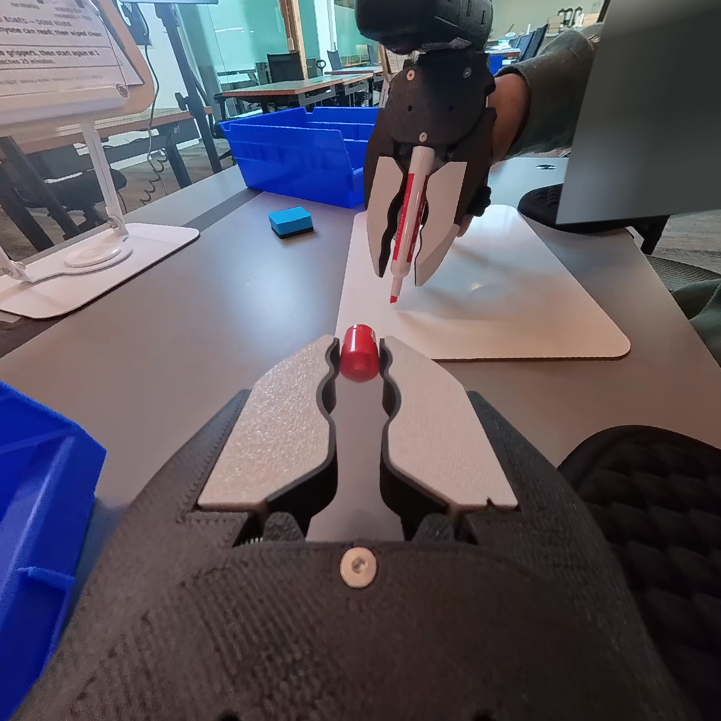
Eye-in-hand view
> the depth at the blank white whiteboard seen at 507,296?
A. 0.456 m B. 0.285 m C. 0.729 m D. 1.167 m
B.
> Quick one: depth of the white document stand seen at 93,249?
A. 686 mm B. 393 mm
B.
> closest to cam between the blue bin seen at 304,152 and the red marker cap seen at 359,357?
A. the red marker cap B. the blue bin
A.
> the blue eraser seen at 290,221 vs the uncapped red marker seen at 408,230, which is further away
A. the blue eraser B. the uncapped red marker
A.
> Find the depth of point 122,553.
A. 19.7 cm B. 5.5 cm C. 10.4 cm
B.
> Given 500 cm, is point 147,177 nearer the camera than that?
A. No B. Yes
B.
